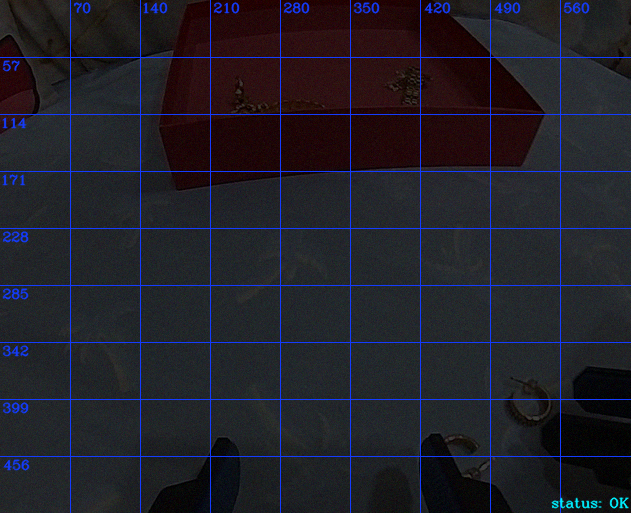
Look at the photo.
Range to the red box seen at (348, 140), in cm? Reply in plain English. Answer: 25.8 centimetres, roughly.
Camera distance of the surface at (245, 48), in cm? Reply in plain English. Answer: Estimated at 39.8 centimetres.
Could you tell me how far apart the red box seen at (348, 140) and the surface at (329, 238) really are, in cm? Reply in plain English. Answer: About 7.2 centimetres apart.
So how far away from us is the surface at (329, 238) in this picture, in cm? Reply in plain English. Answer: About 22.1 centimetres.
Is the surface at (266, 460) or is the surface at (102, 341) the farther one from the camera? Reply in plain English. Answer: The surface at (102, 341) is the more distant one.
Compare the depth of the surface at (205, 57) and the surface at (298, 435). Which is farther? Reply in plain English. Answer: The more distant is the surface at (205, 57).
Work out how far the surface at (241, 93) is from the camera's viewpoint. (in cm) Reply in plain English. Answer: Approximately 33.1 centimetres.
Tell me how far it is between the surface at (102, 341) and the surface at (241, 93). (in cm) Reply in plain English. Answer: 23.3 centimetres or so.
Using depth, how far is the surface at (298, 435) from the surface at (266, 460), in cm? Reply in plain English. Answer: approx 1.4 centimetres
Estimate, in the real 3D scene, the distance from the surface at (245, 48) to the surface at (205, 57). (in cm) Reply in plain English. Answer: Just about 3.9 centimetres.
